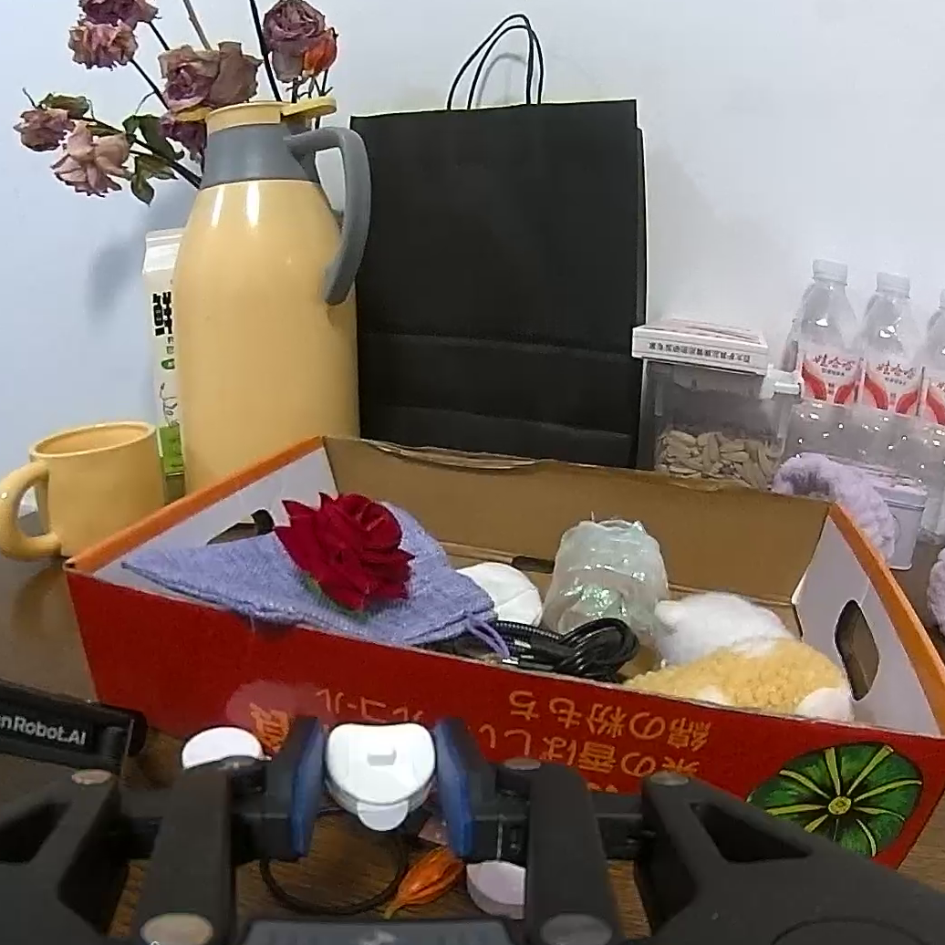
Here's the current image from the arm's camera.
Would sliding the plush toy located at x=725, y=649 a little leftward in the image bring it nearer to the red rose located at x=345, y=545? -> yes
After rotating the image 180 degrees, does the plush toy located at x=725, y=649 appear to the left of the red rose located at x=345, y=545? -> yes
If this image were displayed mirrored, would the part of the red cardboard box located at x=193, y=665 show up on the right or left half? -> right
